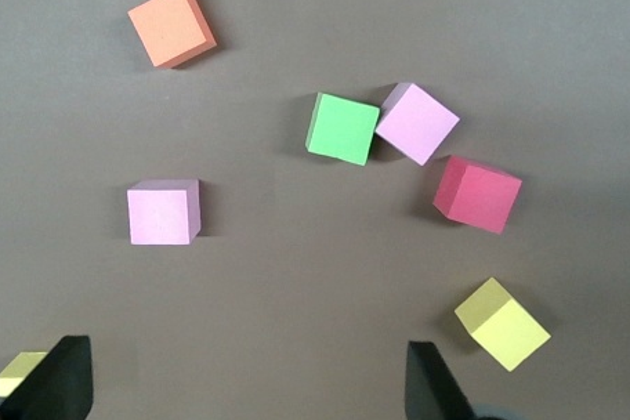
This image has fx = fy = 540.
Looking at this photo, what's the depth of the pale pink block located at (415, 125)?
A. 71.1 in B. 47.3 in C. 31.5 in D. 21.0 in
D.
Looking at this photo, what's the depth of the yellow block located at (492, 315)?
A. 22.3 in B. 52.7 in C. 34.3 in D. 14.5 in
A.
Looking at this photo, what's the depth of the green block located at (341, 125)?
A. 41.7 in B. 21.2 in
B.
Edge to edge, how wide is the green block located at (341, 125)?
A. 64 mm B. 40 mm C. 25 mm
A.
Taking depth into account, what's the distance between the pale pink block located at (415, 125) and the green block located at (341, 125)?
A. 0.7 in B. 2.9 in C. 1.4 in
B.
